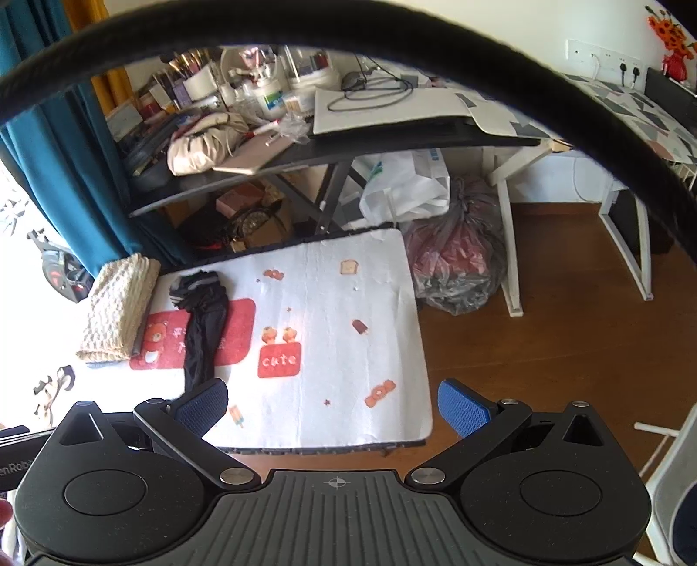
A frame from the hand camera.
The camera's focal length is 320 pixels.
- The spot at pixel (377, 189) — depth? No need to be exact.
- 110cm.
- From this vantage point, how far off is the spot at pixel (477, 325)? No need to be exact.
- 118cm.
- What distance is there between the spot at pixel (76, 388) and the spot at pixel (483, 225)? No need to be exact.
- 218cm.
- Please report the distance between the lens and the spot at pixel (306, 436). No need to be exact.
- 54cm.
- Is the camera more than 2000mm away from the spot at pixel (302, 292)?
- No.
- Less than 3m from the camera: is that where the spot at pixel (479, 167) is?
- Yes.
